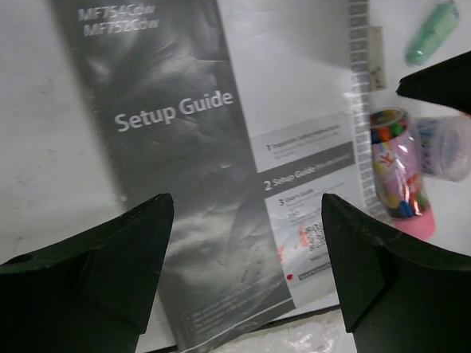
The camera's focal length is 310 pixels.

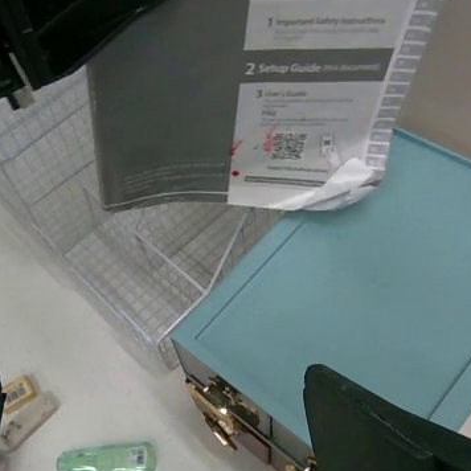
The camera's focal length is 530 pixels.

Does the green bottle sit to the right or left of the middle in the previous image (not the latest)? Right.
